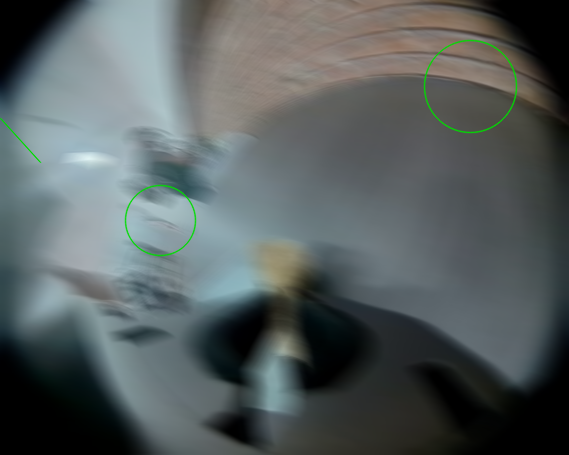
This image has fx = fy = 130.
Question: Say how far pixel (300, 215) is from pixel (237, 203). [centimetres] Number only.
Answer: 19.3

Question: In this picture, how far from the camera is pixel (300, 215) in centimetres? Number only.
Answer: 18.1

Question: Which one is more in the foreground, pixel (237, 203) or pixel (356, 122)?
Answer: pixel (356, 122)

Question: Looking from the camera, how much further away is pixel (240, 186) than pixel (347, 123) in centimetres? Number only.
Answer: 15.1

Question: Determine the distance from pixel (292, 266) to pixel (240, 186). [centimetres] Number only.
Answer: 31.4

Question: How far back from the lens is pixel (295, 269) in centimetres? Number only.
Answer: 10.5

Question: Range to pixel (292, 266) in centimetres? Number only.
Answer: 10.5

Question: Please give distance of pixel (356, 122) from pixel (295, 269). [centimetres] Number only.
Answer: 27.1

